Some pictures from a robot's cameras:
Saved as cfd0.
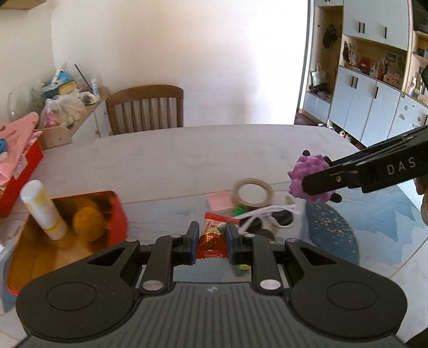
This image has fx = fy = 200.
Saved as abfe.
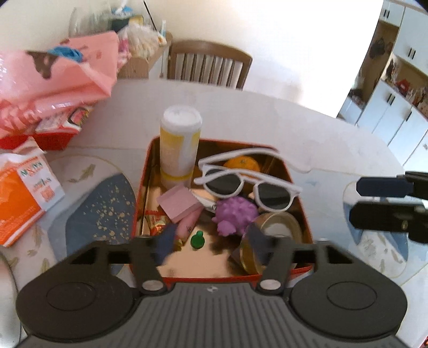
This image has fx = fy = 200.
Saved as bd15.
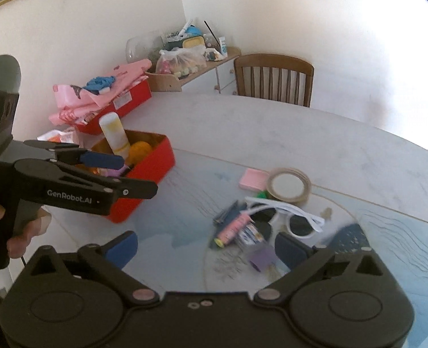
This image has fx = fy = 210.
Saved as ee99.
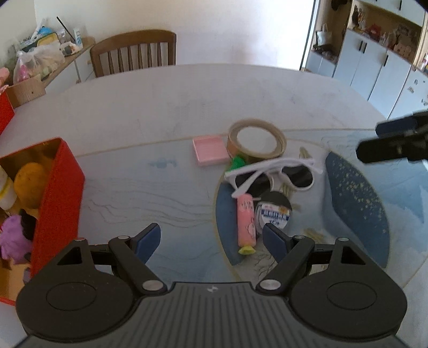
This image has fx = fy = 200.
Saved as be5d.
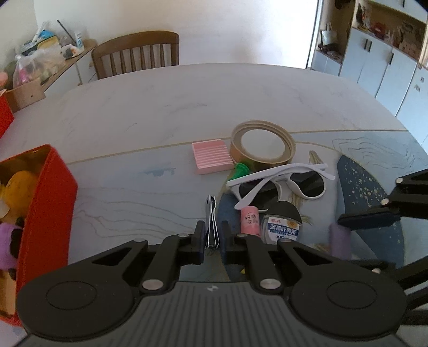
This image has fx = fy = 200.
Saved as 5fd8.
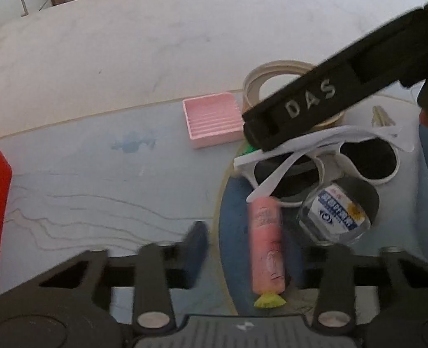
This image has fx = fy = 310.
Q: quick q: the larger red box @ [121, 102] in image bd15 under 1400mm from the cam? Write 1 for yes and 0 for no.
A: 1
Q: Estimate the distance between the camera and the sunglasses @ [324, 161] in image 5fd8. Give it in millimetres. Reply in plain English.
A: Close to 192mm.
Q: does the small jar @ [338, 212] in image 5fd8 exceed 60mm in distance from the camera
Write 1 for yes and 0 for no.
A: 1
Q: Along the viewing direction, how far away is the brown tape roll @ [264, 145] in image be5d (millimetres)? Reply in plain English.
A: It's 221mm away.
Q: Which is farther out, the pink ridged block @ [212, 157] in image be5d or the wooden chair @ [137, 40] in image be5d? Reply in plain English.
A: The wooden chair is further.
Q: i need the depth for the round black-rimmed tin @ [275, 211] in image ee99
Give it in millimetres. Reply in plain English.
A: I'd estimate 186mm.
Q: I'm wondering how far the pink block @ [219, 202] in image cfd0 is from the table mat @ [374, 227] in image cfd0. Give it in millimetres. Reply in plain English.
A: It's about 330mm.
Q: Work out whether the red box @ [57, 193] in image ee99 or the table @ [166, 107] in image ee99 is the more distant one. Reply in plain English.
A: The table is deeper.
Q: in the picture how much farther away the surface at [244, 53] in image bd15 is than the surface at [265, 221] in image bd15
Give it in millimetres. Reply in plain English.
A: By about 820mm.
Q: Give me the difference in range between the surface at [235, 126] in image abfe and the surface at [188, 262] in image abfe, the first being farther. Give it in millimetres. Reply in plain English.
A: by 200mm
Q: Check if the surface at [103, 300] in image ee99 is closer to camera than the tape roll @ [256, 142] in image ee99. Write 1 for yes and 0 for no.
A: 1
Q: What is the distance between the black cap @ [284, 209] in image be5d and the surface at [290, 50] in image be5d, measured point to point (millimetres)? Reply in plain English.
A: The distance is about 1256mm.
